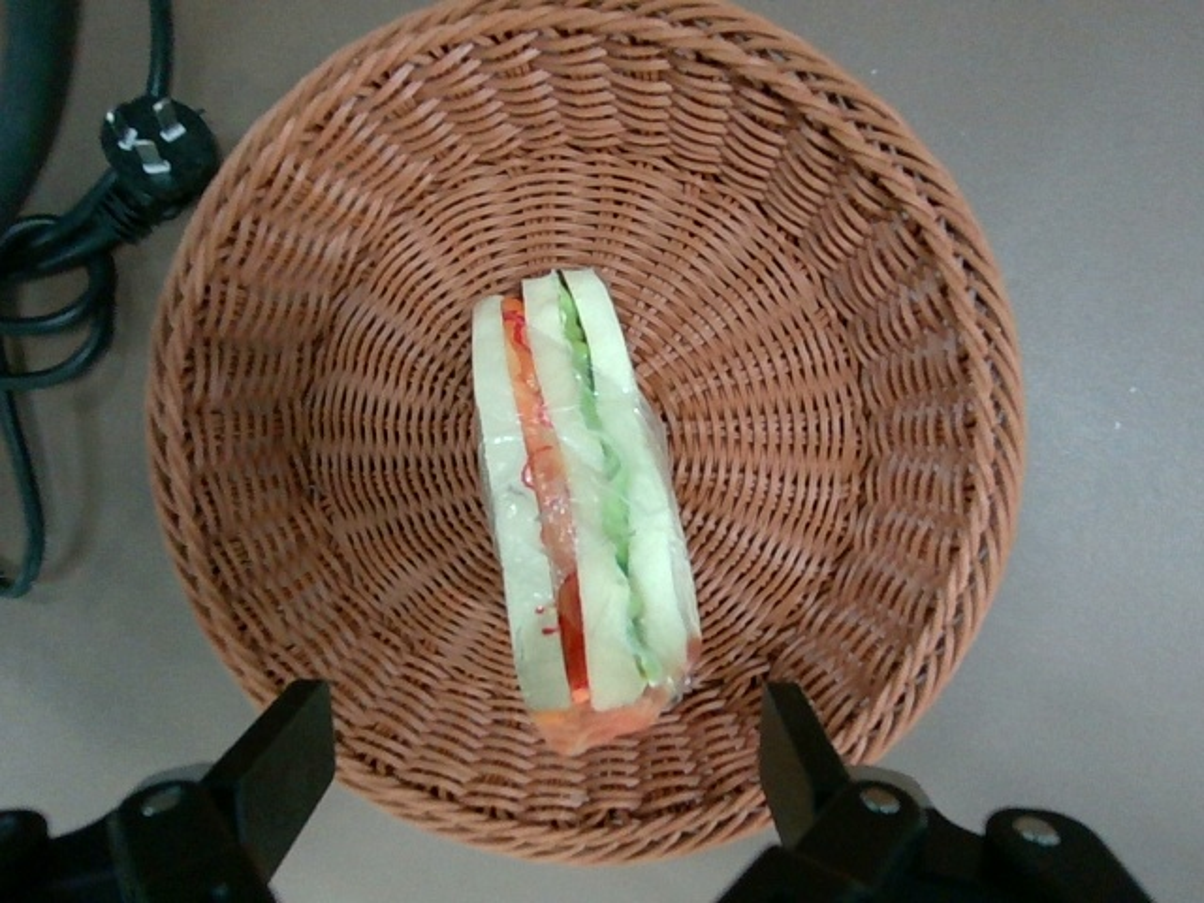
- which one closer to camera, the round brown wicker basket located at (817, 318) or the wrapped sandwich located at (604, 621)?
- the wrapped sandwich
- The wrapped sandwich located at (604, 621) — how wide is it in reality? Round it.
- 5 cm
